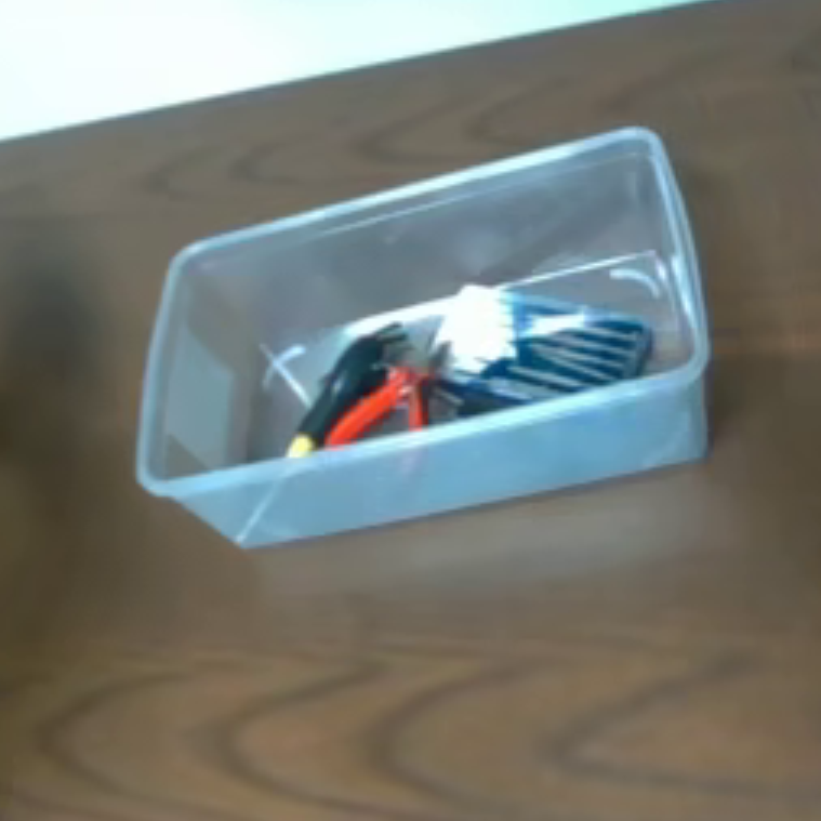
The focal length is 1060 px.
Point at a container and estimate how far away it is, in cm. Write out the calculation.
Location: (556, 219)
Edge pixels: (381, 197), (446, 508)
Apparent size = √((446 − 381)² + (508 − 197)²) = 318 px
Real size ≈ 19.7 cm
Distance = focal length × real size / apparent size = 1060 × 19.7 / 318 = 65.7 cm
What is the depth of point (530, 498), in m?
0.610
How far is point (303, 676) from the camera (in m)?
0.591
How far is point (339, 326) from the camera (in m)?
0.730
